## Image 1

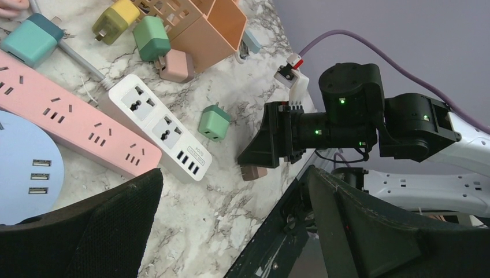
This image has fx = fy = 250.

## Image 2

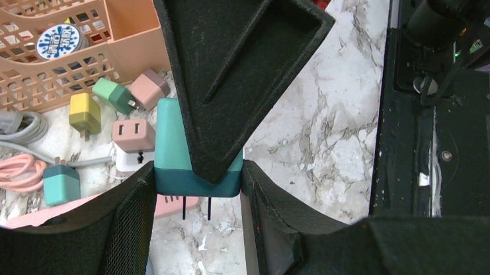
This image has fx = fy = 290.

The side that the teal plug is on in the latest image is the left.
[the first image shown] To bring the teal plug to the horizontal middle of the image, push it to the right.
